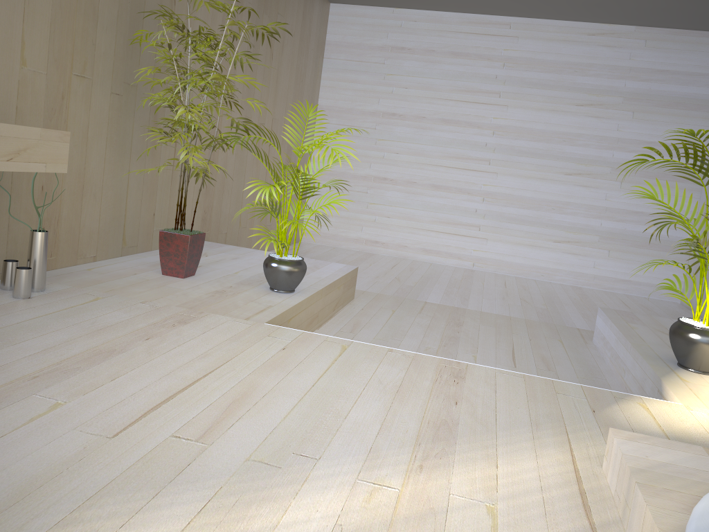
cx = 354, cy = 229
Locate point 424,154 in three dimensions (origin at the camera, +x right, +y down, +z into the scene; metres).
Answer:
(0.85, -0.92, 7.51)

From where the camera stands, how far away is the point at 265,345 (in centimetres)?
257

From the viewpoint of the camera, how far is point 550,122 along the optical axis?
7.16 m

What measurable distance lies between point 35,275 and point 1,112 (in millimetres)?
788

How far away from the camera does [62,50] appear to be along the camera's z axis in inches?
127

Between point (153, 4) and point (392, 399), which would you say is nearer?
point (392, 399)

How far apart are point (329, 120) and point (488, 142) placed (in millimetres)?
1986

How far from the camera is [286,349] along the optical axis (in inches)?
100

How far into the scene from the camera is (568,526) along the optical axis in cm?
147

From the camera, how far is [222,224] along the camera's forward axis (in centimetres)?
551

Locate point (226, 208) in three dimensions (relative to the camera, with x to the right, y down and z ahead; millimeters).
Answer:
(-1157, -184, 5550)

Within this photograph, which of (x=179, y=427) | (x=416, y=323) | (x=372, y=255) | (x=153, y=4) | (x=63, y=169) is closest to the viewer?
(x=179, y=427)

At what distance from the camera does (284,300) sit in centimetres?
342

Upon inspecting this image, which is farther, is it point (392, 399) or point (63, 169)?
point (63, 169)

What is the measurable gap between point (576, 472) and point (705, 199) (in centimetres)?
596

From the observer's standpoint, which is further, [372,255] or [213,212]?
[372,255]

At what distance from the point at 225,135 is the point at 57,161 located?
2795 mm

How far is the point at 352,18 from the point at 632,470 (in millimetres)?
6886

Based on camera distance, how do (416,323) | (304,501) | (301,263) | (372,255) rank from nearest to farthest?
(304,501), (301,263), (416,323), (372,255)

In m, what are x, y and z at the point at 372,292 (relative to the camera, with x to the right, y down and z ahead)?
(0.16, 0.55, 5.28)

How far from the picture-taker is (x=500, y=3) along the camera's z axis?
670 cm

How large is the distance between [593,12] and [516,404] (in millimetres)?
5604

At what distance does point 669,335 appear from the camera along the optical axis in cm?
312
